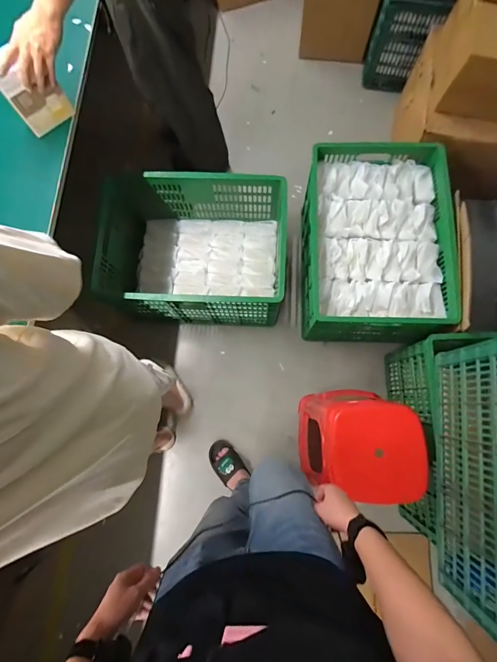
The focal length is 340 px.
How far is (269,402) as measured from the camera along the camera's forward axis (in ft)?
4.755

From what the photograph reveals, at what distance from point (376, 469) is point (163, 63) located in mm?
1350

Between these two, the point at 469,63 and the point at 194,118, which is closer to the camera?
the point at 469,63

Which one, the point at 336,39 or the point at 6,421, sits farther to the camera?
the point at 336,39

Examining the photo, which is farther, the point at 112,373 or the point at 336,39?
the point at 336,39

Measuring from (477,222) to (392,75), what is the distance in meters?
0.788

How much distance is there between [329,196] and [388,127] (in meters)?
0.810

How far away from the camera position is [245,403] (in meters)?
1.458

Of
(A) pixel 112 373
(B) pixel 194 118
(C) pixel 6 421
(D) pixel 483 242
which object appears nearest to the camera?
(C) pixel 6 421

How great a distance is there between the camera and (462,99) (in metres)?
1.173

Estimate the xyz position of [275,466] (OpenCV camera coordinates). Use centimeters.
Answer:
(6.8, 33.9, 86.0)

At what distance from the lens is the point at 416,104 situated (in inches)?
53.86

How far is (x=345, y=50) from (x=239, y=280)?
1.296m

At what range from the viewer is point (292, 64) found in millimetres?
1755

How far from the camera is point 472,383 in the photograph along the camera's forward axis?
2.889 feet

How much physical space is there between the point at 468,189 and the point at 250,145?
987 millimetres

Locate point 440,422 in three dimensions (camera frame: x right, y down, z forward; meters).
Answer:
(0.569, 0.270, 1.016)

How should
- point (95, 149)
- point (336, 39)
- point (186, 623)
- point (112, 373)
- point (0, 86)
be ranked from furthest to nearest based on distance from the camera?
point (336, 39) → point (95, 149) → point (0, 86) → point (112, 373) → point (186, 623)

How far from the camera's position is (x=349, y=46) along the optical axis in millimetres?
1662

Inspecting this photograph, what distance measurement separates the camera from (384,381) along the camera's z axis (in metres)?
1.437

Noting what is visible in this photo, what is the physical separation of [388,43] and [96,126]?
1320mm

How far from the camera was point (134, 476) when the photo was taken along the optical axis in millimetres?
707

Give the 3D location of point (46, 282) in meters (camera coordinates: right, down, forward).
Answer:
(-0.237, -0.057, 0.403)
